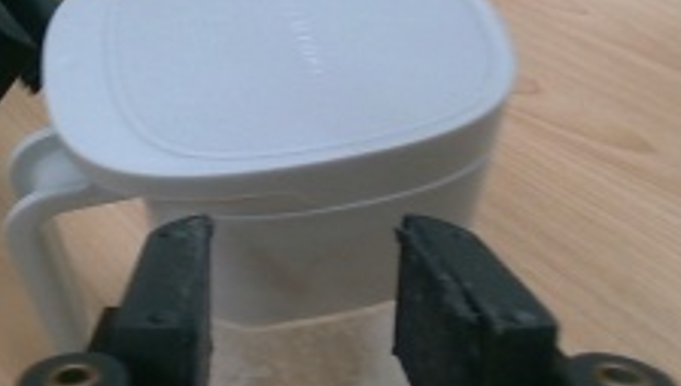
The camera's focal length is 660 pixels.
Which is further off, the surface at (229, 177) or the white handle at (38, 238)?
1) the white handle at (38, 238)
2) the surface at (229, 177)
1)

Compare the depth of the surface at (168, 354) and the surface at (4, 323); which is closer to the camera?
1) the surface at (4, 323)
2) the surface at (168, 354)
2)

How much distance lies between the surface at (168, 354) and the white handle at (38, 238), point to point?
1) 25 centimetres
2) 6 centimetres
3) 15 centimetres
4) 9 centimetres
4)

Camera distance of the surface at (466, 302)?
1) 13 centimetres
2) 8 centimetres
2)

